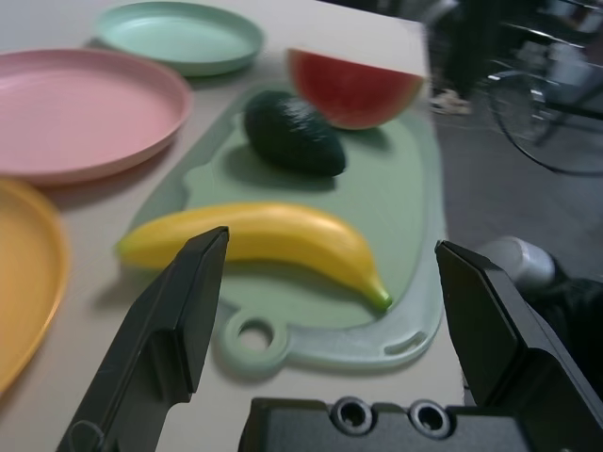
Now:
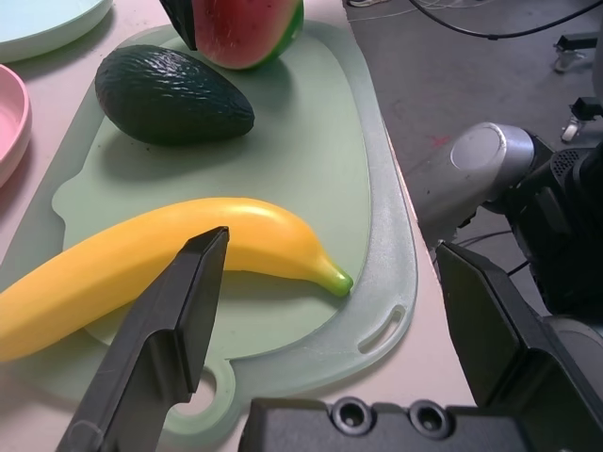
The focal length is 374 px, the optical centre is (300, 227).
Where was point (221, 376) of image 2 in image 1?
[278, 333]
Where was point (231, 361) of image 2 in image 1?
[287, 325]
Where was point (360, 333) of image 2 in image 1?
[388, 340]
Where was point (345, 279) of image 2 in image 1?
[386, 297]
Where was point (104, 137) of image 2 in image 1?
[230, 145]
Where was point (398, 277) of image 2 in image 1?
[426, 311]
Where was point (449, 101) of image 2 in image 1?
[499, 217]
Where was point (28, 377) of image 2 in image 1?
[141, 286]
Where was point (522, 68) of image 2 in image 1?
[577, 209]
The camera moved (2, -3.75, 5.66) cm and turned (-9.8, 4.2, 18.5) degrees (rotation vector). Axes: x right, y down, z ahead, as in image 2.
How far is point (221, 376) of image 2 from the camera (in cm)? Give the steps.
In image 1: (278, 333)
Lens distortion: small
Without the rotation = (278, 333) rotated by (9.8, -4.2, -18.5) degrees = (276, 274)
Disparity in y = 274 - 376 = -102 px
Pixels from centre = 274 - 227 = 47 px
Depth = (focal length * move down - pixels from centre * move ahead) / disparity = (374 * (-3.75) - 47 * 5.66) / (-102) = (-1402.5 - 266.02) / (-102) = -1668.52 / (-102) = 16.4 cm
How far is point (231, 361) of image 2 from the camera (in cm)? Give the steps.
In image 1: (287, 325)
Lens distortion: small
Without the rotation = (287, 325) rotated by (9.8, -4.2, -18.5) degrees = (282, 264)
Disparity in y = 264 - 361 = -97 px
Pixels from centre = 264 - 227 = 37 px
Depth = (focal length * move down - pixels from centre * move ahead) / disparity = (374 * (-3.75) - 37 * 5.66) / (-97) = (-1402.5 - 209.42) / (-97) = -1611.92 / (-97) = 16.6 cm
